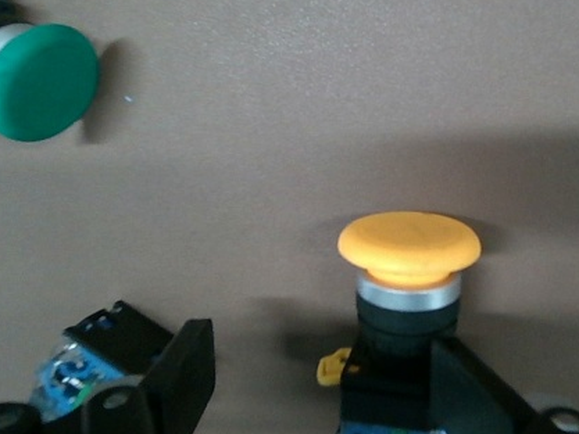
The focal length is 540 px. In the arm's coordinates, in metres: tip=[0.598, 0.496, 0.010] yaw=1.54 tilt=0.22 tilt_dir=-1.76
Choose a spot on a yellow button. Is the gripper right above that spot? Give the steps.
Yellow button: at (407, 248)
Where the gripper would land: (330, 345)
Error right in the picture ~ 0.026 m
Error up in the picture ~ 0.037 m
Picture right, in the arm's axes = (cos(yaw), sin(yaw)) = (cos(1.54), sin(1.54)) = (0.031, 1.000)
Picture up, in the arm's axes = (-sin(yaw), cos(yaw)) = (-1.000, 0.031)
Move = error right * picture right + error up * picture up = 0.026 * (0.031, 1.000) + 0.037 * (-1.000, 0.031) = (-0.036, 0.027) m
Goal = tip + move = (0.598, 0.496) + (-0.036, 0.027) = (0.562, 0.523) m
Distance to move = sqrt((-0.036)**2 + 0.027**2) = 0.045 m
Lined up (within 0.02 m)? 0.045 >= 0.02, so no
